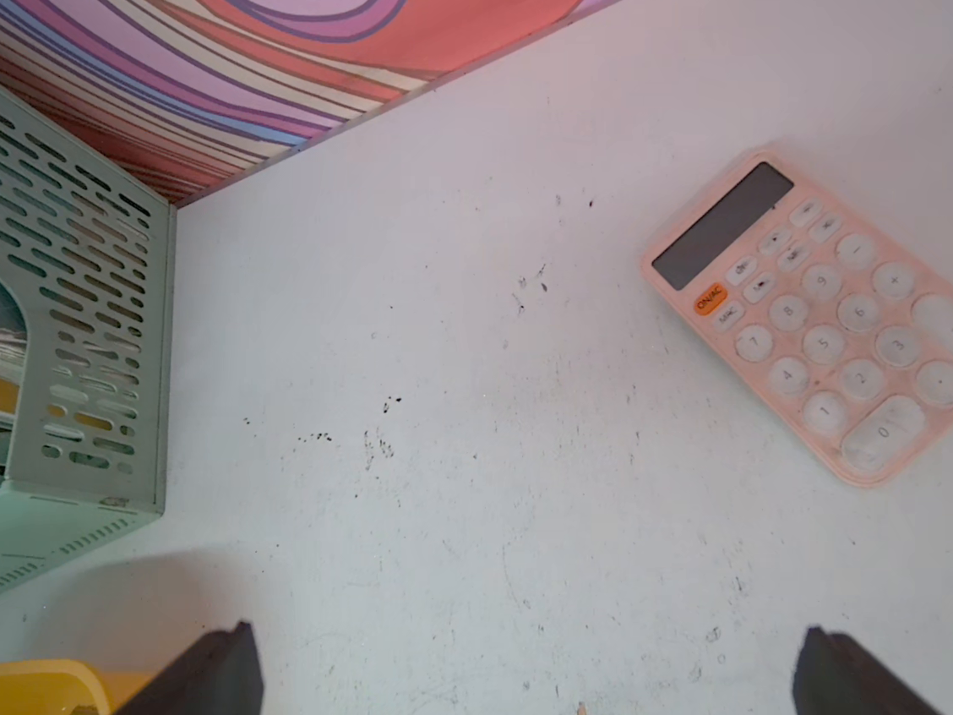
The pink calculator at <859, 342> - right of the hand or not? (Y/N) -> Y.
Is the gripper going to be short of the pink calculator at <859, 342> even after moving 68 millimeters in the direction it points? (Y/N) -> Y.
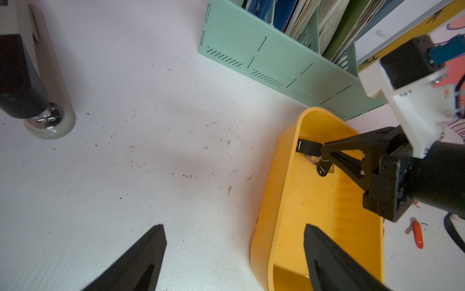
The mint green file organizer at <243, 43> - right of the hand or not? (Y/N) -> Y.
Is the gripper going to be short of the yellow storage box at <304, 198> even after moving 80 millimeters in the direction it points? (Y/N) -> Y.
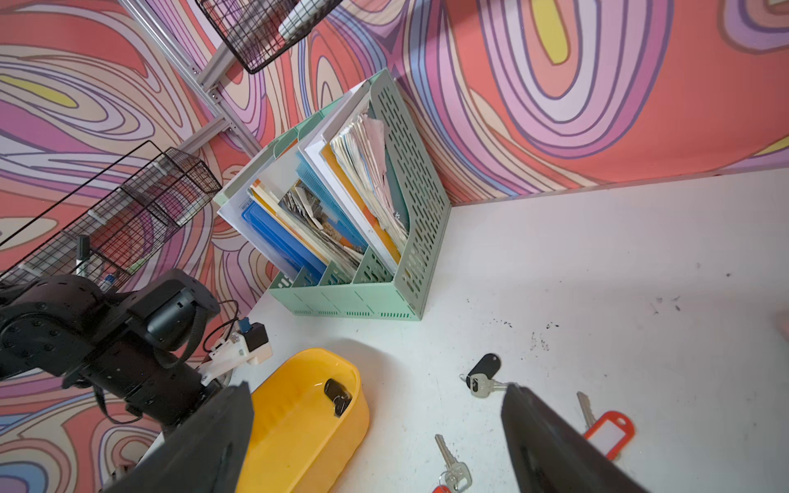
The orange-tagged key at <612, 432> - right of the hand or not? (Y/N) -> Y.
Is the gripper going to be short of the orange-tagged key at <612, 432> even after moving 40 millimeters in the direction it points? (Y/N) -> Y.
